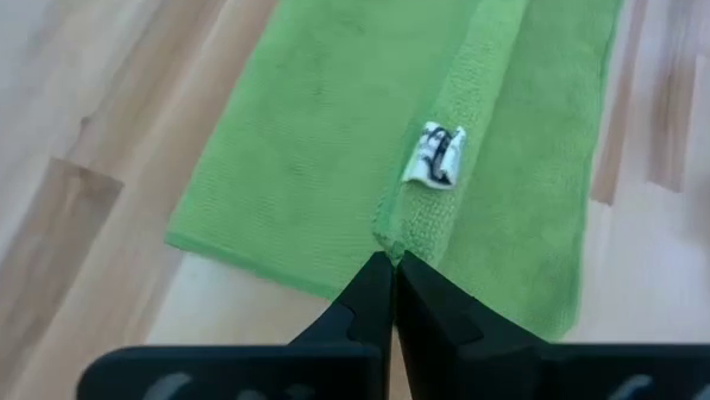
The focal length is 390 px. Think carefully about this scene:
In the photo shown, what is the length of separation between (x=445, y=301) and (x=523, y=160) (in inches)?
7.28

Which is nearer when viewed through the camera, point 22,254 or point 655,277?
point 22,254

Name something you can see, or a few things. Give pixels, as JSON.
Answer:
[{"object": "small white label", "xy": [439, 158]}]

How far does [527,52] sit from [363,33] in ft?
0.356

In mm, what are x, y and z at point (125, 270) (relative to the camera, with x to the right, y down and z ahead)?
(-112, 34, 185)

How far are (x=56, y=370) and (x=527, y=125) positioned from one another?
278mm

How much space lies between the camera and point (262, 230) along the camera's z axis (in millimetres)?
197

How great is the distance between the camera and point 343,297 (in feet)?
0.249

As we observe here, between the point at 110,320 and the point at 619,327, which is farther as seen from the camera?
the point at 619,327

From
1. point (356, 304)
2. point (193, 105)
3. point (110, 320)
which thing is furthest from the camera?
point (193, 105)

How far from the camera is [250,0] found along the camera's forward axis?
0.234 metres

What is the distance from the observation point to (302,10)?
0.233 meters

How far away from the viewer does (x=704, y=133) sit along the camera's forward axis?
10.43 inches

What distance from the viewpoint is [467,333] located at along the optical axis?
6.1cm

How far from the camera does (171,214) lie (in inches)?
7.68

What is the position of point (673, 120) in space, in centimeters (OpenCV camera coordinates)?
(22.0, -5.5, 26.4)

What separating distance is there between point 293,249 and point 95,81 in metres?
0.141

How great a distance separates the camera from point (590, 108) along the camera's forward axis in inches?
9.80
